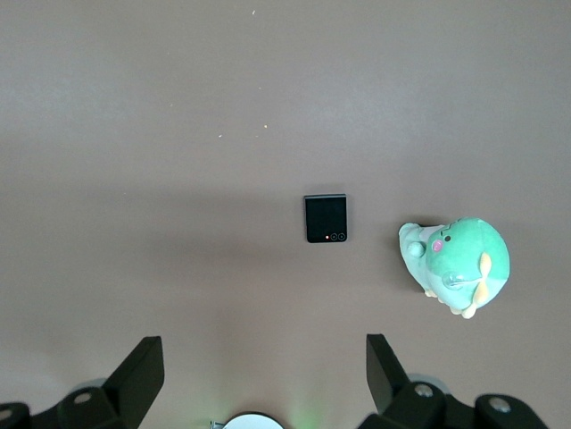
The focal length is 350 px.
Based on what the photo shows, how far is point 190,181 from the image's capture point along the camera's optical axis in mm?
617

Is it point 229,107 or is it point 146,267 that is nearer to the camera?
point 229,107

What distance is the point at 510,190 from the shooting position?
0.58 m

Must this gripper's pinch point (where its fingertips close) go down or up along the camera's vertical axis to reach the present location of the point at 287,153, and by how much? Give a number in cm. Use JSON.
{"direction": "up", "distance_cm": 16.8}

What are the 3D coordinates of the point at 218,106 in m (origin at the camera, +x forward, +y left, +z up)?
(0.589, 0.119, 0.186)

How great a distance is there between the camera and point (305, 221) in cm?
60.9

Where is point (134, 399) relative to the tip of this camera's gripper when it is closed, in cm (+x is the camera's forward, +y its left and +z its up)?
(-4.2, 4.4, -0.6)

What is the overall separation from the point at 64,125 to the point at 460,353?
0.84 m

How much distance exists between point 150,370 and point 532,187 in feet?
2.15

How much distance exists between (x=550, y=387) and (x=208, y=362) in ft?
2.14

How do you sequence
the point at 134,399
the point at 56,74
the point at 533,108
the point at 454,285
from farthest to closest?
the point at 56,74 → the point at 533,108 → the point at 454,285 → the point at 134,399

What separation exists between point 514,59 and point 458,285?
1.248ft

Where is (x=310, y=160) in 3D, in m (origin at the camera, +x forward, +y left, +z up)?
(0.596, -0.040, 0.095)

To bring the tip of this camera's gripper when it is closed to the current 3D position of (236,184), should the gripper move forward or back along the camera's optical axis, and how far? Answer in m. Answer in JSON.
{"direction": "forward", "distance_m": 0.449}

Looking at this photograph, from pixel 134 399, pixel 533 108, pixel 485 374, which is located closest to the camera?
pixel 134 399

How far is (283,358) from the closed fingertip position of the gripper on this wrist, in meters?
0.55

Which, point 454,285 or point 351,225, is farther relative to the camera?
point 351,225

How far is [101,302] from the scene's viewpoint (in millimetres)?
675

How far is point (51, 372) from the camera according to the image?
0.71 metres

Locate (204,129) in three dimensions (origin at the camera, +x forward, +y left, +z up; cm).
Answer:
(59.8, 14.4, 15.0)

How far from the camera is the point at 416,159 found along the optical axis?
1.916 ft

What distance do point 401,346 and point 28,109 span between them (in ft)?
2.65

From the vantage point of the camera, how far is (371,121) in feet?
1.90

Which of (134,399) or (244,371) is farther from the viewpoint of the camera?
(244,371)

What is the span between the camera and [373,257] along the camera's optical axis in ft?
2.04

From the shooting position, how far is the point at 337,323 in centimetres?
65.0

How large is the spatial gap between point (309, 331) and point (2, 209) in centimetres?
62.9
